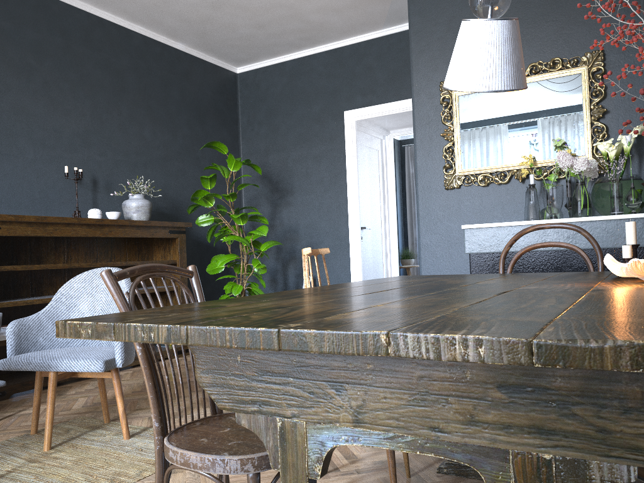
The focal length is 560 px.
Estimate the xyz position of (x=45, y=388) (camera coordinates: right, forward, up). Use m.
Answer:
(-1.88, 3.79, -0.94)

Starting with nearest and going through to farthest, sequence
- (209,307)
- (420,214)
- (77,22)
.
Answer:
(209,307) → (420,214) → (77,22)

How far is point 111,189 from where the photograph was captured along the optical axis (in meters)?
4.79

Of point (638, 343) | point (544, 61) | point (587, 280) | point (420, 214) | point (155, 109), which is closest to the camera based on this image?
point (638, 343)

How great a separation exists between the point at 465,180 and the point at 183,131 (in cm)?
299

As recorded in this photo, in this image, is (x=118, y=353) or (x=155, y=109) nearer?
(x=118, y=353)

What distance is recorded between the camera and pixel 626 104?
3402 mm

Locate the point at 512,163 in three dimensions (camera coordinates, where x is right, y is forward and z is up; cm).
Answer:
(127, 373, 58)

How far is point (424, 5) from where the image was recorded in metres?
4.04

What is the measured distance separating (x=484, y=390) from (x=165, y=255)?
456 cm

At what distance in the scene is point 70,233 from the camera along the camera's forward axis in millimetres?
3959

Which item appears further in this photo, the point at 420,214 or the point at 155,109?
the point at 155,109

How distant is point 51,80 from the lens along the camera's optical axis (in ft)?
14.3

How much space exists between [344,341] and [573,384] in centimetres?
30

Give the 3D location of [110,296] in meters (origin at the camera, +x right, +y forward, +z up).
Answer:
(-1.09, 2.87, -0.24)

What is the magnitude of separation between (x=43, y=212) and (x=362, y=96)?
10.2 ft

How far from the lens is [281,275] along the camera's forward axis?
6083 mm

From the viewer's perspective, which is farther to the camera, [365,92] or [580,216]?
[365,92]

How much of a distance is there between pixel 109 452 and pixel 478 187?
2799mm

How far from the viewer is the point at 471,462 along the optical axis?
0.79 meters

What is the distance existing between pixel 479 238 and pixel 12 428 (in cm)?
273

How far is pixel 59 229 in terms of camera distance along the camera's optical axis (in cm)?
389

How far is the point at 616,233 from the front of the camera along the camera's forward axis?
2.90 metres
